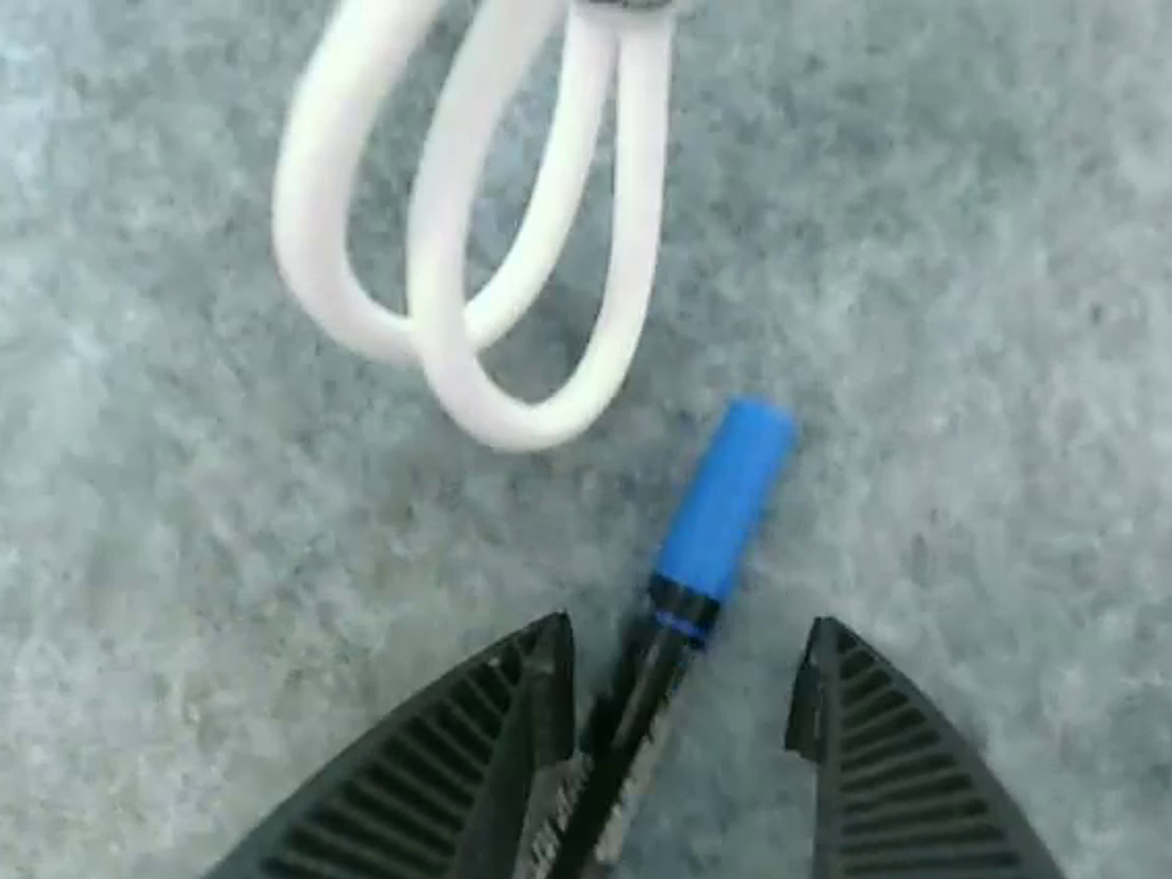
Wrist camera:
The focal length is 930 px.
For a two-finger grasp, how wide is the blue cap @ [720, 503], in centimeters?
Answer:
1.0cm
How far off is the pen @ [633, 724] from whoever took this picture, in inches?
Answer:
4.7in
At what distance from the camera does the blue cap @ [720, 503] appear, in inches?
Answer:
4.9in
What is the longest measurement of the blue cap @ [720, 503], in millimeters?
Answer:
27mm
